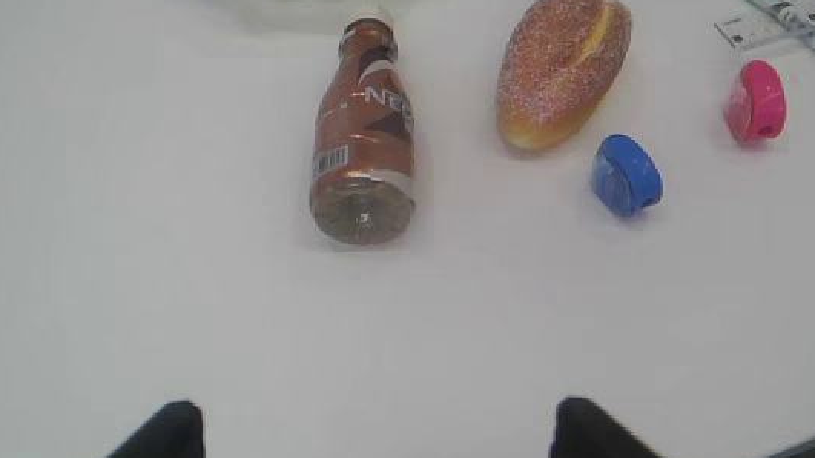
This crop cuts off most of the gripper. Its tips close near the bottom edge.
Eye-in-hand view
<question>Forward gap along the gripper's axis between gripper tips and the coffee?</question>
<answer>28.1 cm</answer>
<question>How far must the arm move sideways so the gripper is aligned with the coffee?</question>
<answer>0.3 cm left</answer>
